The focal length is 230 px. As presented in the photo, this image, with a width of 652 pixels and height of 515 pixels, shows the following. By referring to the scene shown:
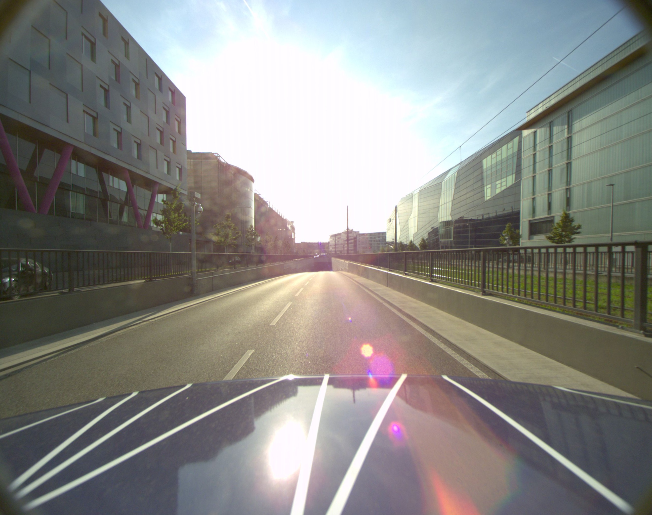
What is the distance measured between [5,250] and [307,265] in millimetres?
55587

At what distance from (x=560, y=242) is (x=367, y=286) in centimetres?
3122

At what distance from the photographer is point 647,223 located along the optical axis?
80.5 ft

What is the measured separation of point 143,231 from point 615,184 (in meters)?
58.0

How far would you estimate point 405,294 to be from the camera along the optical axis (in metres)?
9.09

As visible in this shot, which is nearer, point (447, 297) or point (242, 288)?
point (447, 297)

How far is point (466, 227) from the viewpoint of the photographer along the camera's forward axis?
56065mm

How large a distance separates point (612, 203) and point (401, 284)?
37.0 meters

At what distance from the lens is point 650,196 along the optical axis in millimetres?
24276

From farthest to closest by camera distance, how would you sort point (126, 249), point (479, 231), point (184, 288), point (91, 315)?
1. point (479, 231)
2. point (126, 249)
3. point (184, 288)
4. point (91, 315)

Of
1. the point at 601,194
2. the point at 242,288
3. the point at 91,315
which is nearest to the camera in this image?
the point at 91,315

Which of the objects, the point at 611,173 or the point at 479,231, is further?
the point at 479,231

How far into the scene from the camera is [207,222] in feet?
159

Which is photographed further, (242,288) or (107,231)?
(107,231)

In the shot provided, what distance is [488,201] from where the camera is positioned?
48.5m

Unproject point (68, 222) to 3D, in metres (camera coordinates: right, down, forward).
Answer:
(-23.39, -3.35, 20.69)

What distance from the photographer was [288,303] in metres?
8.90

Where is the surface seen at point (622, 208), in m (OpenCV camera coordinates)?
(34.24, -5.99, 26.53)

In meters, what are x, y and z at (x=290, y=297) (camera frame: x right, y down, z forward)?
(-1.65, 1.69, 10.34)

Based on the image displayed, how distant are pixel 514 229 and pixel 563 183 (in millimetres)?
8280

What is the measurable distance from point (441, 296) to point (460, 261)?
108 centimetres

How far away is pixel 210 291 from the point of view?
11.5 m

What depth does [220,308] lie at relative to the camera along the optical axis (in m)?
8.17
